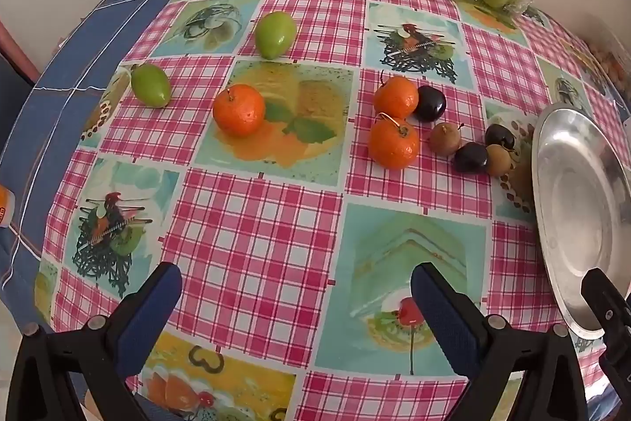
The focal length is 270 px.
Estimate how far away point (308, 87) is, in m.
0.23
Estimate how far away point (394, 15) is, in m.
0.25
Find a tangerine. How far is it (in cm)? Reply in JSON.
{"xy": [239, 106], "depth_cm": 18.6}
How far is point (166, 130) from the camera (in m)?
0.22
